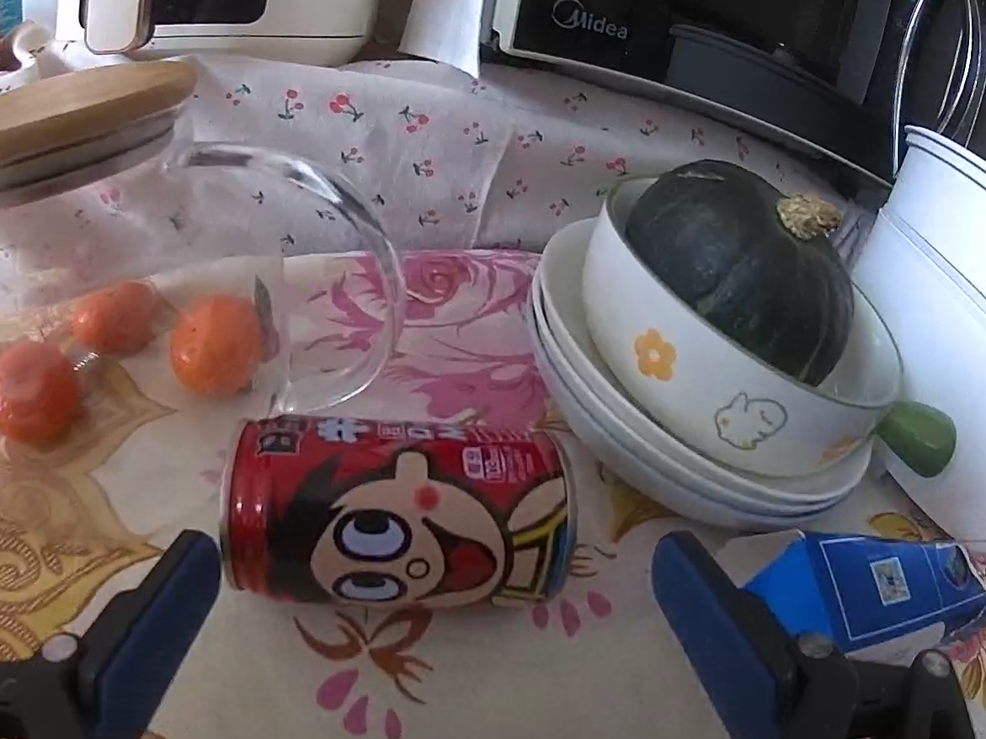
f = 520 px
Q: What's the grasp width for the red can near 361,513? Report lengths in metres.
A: 0.047 metres.
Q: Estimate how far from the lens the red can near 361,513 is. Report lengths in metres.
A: 0.113 metres.
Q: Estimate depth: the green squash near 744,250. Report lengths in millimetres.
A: 135 millimetres.
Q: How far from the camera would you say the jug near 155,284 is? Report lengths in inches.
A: 7.9 inches.
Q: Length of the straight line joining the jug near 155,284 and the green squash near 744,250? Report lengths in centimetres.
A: 22.7 centimetres.
